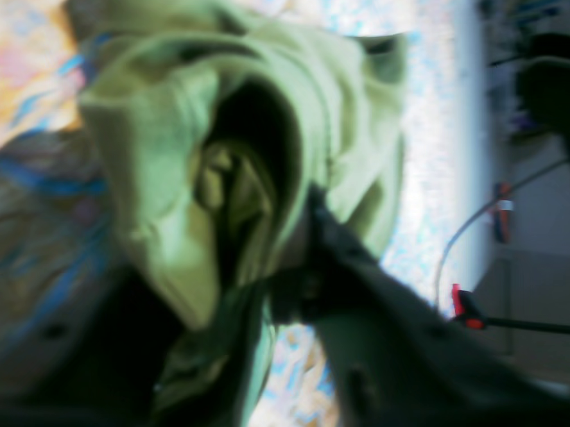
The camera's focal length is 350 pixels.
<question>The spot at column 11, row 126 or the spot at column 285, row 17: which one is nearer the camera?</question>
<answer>spot at column 11, row 126</answer>
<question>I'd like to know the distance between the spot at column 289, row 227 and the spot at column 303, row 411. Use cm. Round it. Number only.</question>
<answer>21</answer>
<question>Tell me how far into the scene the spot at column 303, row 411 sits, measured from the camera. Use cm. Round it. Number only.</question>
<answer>25</answer>
